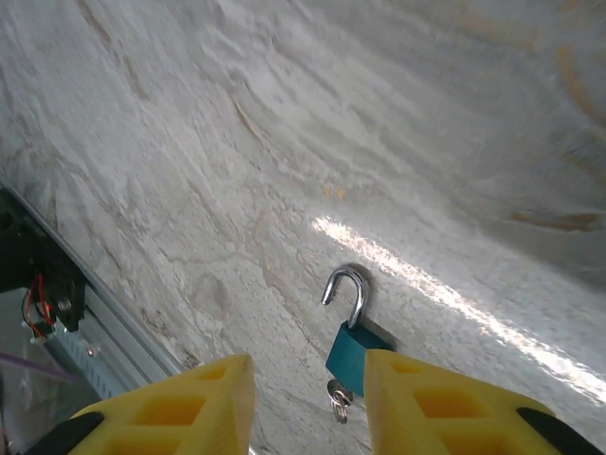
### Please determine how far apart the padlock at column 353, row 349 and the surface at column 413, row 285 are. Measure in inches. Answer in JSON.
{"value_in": 1.5}

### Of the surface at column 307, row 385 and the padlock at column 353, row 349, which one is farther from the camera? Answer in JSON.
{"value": "surface at column 307, row 385"}

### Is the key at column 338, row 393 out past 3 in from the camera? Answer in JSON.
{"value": true}

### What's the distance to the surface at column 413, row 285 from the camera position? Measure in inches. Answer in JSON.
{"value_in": 5.8}

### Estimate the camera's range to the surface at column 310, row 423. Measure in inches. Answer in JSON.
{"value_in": 7.8}

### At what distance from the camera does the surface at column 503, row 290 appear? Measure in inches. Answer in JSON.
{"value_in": 5.0}

